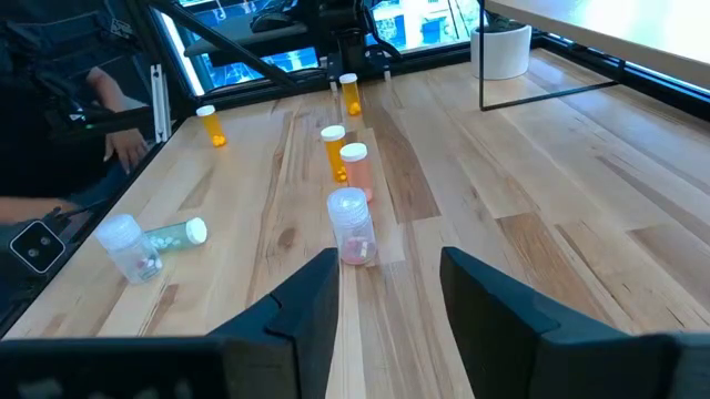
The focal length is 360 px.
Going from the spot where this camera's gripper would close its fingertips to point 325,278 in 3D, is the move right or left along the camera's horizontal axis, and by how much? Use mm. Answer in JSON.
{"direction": "left", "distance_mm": 19}

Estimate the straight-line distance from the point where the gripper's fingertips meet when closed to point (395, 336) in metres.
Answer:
0.159

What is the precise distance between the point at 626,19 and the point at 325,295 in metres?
0.314

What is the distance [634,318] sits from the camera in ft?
0.753

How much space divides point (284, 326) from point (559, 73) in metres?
0.653

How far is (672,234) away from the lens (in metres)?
0.279

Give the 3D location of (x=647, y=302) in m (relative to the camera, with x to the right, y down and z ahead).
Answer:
(0.191, 0.068, 0.237)

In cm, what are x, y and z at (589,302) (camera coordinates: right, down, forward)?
(15.6, 7.0, 24.4)

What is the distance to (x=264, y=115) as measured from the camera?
0.652m

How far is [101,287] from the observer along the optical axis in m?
0.341

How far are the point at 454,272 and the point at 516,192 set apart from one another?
0.953 ft

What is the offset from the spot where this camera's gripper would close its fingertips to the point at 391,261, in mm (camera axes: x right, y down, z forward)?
(14, 33, 197)

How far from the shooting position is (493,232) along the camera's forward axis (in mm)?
314

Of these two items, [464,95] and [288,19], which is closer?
[464,95]

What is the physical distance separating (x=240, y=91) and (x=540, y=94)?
564mm

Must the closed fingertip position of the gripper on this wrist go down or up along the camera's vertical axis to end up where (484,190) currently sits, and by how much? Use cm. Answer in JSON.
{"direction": "up", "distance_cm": 2.9}

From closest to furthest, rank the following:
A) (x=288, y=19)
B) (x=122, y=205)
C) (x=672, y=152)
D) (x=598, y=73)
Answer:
(x=672, y=152), (x=122, y=205), (x=598, y=73), (x=288, y=19)

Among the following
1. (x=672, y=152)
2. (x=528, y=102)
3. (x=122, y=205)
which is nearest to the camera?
(x=672, y=152)

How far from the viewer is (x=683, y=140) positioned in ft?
1.232

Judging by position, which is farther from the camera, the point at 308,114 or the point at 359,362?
the point at 308,114

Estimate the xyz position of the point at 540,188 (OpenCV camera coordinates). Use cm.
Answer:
(17.5, -1.2, 35.1)

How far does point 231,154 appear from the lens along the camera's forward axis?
1.769 feet

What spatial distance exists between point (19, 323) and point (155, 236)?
0.130 meters

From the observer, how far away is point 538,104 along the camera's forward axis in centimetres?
50.1

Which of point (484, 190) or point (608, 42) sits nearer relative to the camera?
point (608, 42)

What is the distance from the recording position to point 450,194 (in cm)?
36.7

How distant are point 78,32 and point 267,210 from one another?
22.97 inches
